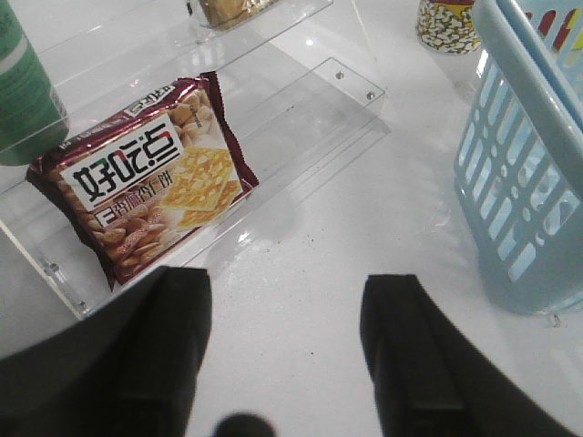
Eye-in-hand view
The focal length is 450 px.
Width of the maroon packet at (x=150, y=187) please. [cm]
Approximately 13.6 cm.

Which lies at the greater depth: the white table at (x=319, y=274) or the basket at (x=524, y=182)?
The white table.

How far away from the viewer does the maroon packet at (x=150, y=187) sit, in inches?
Approximately 12.9 in.

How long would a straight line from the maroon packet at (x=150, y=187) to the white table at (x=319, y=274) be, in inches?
Approximately 6.1 in.

